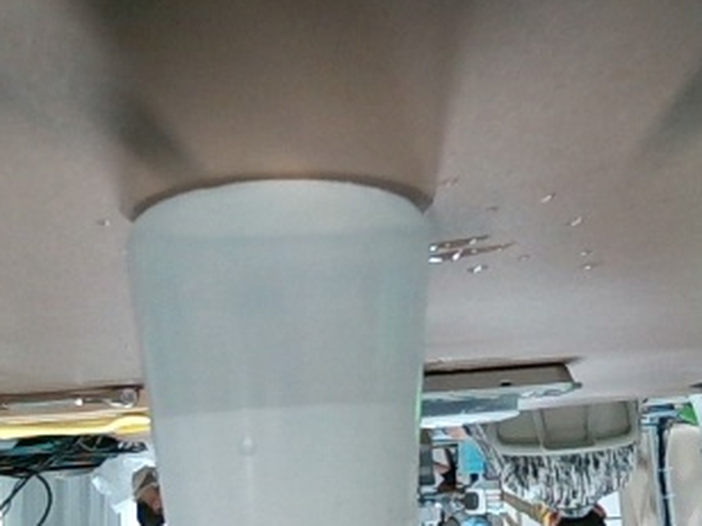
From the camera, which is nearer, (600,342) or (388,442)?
(388,442)

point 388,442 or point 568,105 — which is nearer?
point 568,105

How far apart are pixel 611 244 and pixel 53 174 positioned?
0.556 ft

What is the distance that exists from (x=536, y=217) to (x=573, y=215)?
1.1 cm

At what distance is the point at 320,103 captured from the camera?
5.78 inches

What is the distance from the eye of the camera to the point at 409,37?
12.4cm

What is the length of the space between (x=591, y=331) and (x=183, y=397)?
364 mm

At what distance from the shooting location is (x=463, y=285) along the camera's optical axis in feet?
1.073

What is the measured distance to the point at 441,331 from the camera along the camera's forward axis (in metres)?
0.453

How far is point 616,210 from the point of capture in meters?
0.229

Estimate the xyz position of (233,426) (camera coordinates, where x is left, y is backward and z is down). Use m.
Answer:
(0.023, -0.182, 0.033)

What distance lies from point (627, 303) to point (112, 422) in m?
0.448

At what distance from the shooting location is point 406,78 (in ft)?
0.455

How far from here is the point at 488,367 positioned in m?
0.702

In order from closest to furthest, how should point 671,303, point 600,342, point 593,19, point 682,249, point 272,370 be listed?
point 593,19
point 272,370
point 682,249
point 671,303
point 600,342

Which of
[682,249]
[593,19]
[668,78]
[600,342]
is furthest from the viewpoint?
[600,342]

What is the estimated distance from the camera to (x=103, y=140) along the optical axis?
0.159 meters

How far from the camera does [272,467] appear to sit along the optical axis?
0.179m

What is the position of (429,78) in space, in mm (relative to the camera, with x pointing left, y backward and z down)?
(-13, -139, -29)

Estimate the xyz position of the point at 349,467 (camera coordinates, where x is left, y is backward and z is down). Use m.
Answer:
(0.000, -0.181, 0.042)

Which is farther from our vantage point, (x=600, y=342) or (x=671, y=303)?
(x=600, y=342)

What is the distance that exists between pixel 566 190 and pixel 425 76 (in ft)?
0.263

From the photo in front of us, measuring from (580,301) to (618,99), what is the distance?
0.248 m
